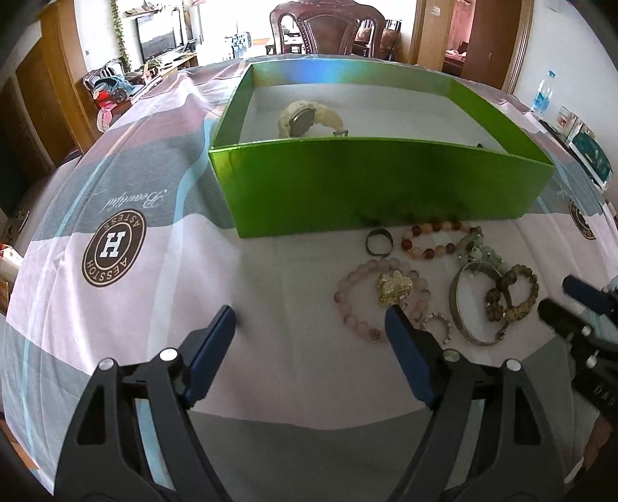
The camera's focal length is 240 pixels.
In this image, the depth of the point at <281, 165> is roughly 111 millimeters.
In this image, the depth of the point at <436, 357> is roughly 70 millimeters.
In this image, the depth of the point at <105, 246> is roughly 156 millimeters.
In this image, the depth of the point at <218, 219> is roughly 170 millimeters.
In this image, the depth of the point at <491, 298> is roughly 130 millimeters.
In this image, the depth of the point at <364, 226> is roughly 162 millimeters.
